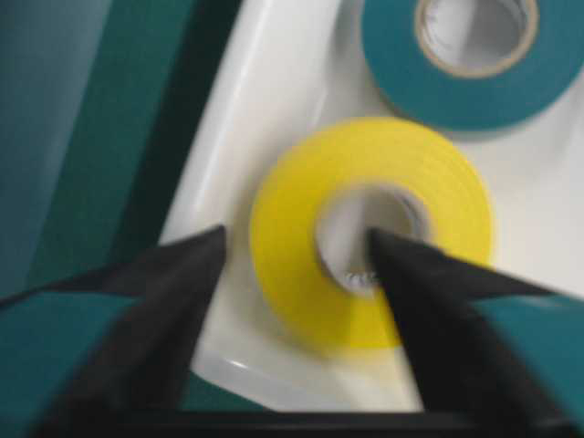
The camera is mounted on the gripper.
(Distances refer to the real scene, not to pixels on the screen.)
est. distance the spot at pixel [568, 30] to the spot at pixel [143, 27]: 14.6cm
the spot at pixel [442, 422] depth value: 9.3cm
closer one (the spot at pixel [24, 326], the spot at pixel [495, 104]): The spot at pixel [24, 326]
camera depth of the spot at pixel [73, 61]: 22.4cm
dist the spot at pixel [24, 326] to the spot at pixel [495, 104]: 14.6cm
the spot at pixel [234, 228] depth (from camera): 19.4cm
